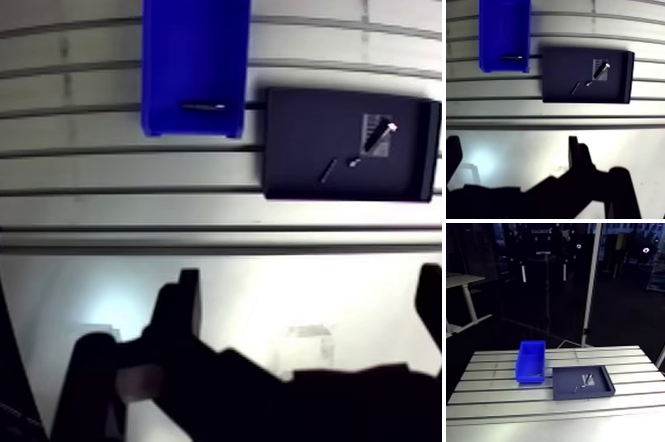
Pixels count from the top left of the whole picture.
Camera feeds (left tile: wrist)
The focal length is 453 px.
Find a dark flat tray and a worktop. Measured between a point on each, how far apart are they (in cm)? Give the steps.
Dark flat tray: pixel (300, 128), depth ≈ 50.7 cm
Worktop: pixel (88, 188), depth ≈ 53.4 cm
Gap in the image plane ≈ 26.2 cm
Depth gap = 53.4 - 50.7 = 2.7 cm
Total distance = √(gap in the image plane² + depth gap²) = √(26.2² + 2.7²) = 26.3 cm
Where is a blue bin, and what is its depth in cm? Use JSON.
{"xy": [161, 72], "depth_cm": 47.6}
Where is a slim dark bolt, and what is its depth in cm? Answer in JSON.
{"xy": [204, 107], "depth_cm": 49.0}
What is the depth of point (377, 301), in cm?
58.8
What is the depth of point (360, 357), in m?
0.621
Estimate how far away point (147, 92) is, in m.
0.419
